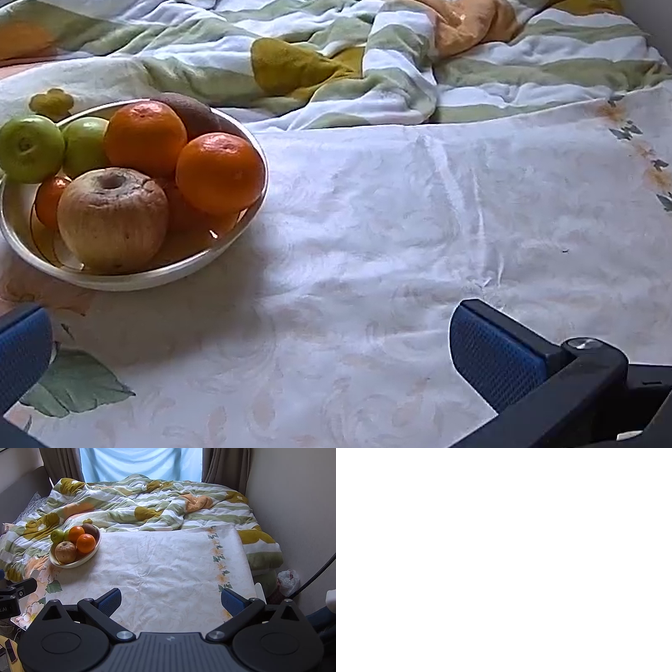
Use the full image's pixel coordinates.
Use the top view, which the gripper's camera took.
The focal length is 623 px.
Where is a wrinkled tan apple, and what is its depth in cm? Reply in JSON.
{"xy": [115, 218], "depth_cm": 36.2}
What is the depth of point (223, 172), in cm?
39.1
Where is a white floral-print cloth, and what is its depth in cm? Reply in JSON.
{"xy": [417, 251], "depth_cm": 41.3}
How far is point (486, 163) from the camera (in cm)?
48.1
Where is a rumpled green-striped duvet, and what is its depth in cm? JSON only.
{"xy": [167, 10], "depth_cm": 102.6}
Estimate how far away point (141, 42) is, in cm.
99.1
